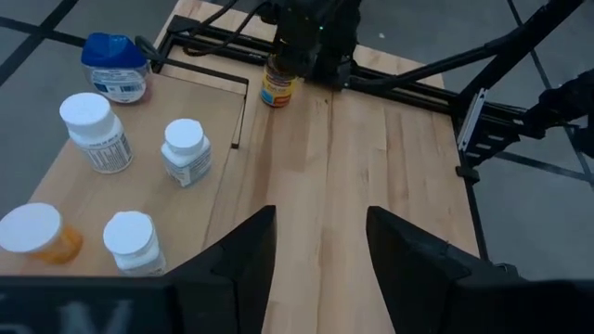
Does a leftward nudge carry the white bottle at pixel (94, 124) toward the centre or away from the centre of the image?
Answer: away from the centre
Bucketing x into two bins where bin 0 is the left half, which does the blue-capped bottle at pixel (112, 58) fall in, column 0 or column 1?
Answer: column 0
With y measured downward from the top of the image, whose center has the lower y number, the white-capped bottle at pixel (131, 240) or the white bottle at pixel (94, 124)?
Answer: the white bottle
